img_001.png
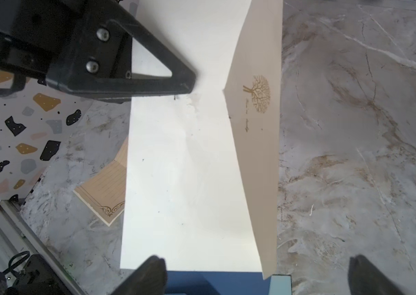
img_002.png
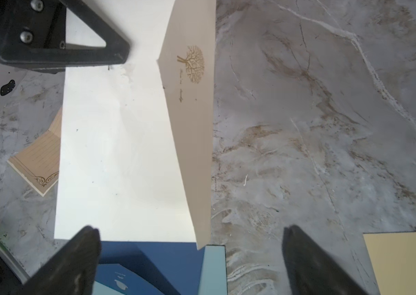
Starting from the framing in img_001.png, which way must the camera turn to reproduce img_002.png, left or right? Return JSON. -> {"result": "right"}
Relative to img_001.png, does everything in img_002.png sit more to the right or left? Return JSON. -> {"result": "left"}
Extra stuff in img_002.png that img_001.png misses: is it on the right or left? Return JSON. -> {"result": "right"}
